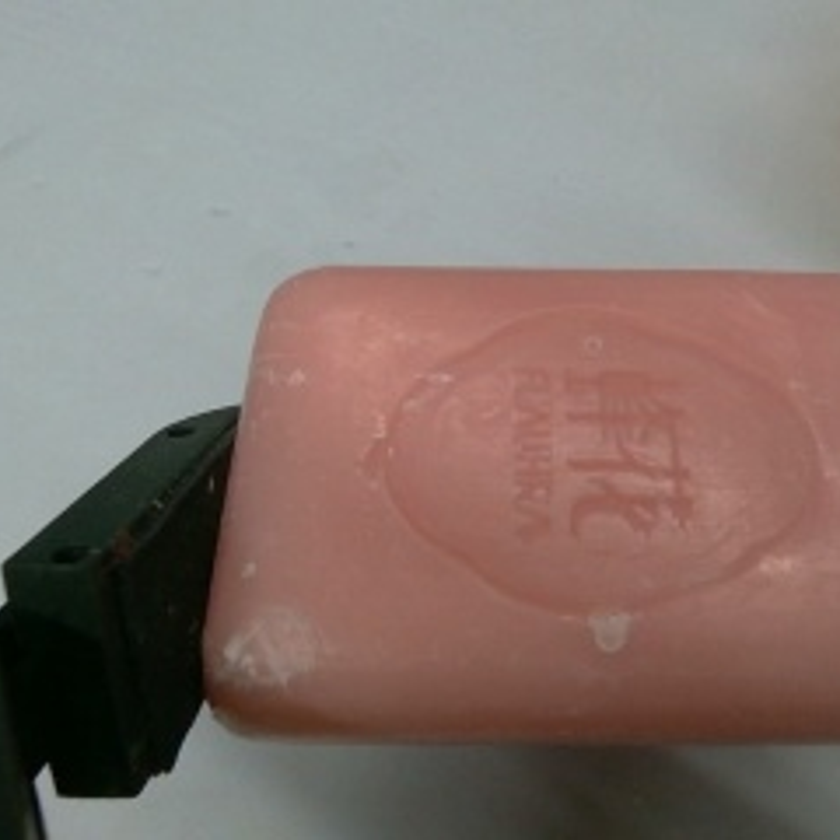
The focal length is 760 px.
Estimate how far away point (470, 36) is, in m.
0.220
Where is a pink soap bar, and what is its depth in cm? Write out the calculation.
Location: (596, 509)
Edge pixels: (600, 274), (600, 740)
Size in pixels = 740 - 274 = 466 px
Real size ≈ 5.0 cm
Distance from the camera = focal length * real size / size in pixels = 760 * 5.0 / 466 = 8.2 cm
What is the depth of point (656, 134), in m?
0.194
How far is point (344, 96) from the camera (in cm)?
21.1
